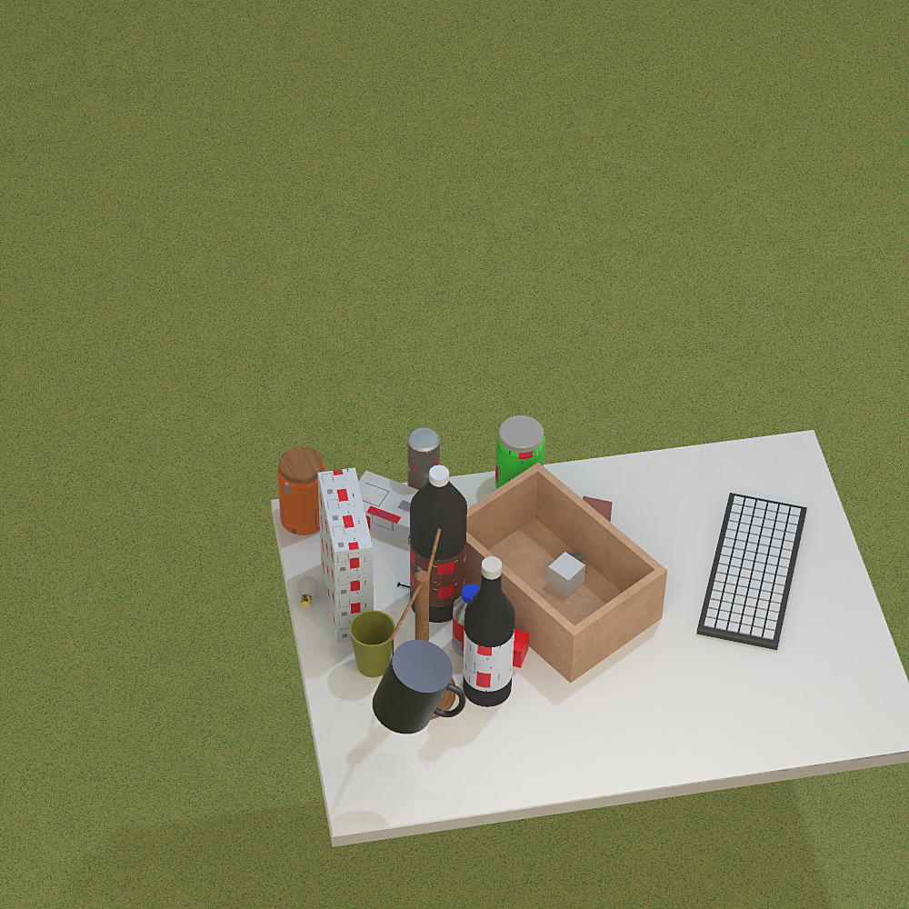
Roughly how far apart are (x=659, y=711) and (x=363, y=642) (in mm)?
475

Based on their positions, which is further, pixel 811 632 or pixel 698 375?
pixel 698 375

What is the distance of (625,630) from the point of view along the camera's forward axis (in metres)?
4.068

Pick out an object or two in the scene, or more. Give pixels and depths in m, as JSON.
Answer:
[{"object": "jar", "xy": [300, 490], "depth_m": 4.150}, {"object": "can", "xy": [422, 455], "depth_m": 4.200}]

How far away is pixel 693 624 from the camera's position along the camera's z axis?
4.125 metres

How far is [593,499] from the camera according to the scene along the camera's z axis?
13.897ft

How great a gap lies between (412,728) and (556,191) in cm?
248.5

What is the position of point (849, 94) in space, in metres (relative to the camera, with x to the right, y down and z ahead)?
(0.954, -0.870, 6.233)

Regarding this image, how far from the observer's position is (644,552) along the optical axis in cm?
406.9

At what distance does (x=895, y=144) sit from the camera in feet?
20.053

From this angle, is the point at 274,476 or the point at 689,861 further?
the point at 274,476

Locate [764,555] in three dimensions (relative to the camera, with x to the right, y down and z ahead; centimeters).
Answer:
(50.5, 16.5, 420.1)

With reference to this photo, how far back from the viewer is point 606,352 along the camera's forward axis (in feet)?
18.490

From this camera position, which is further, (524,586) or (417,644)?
(524,586)

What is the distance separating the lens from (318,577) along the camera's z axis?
4.180 metres

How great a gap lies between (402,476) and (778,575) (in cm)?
137.4

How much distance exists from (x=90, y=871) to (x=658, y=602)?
1.289m

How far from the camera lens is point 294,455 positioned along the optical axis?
13.669 ft
